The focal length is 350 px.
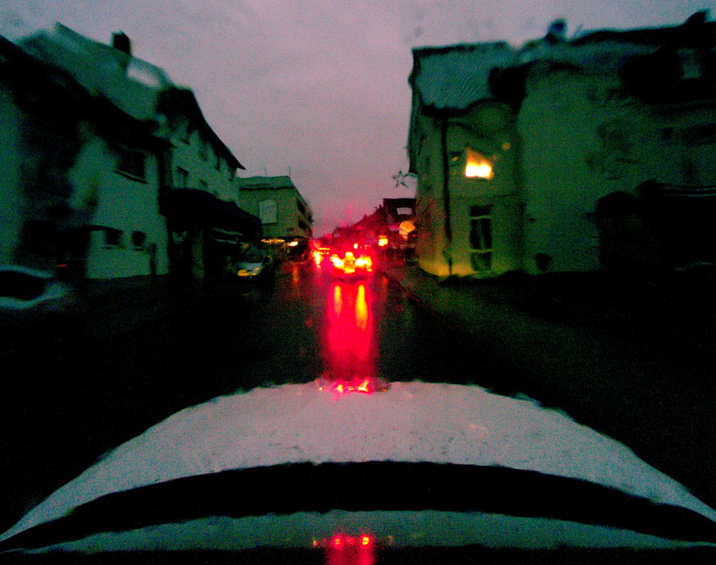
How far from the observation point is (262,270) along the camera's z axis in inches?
747

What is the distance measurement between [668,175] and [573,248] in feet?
15.1

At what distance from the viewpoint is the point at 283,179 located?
2195 inches

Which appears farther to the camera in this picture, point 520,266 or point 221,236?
point 221,236

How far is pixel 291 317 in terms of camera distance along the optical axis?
800 cm

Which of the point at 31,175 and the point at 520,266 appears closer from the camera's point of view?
the point at 31,175

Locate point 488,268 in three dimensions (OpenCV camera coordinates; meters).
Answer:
(5.25, -0.58, 14.10)

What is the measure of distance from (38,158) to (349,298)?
41.4 feet

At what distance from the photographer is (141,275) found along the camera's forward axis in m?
15.7

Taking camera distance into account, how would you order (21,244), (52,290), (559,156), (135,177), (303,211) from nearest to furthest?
(52,290), (21,244), (559,156), (135,177), (303,211)

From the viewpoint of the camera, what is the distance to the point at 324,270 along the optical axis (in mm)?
17615

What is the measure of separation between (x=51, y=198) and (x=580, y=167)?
18366mm

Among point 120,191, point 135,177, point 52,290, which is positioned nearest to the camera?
point 52,290

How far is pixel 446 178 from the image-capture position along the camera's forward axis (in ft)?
44.5

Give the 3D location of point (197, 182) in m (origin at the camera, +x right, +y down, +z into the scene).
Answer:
(-10.41, -6.46, 22.30)

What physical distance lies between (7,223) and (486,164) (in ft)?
51.6

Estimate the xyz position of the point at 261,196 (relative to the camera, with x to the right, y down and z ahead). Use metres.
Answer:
(-14.83, -13.11, 53.12)

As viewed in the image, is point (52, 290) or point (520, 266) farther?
point (520, 266)

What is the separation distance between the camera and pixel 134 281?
1523cm

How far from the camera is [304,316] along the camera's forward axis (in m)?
8.06

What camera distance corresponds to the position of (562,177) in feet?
41.8

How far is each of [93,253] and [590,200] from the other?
18520 mm

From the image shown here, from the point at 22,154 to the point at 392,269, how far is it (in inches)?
747
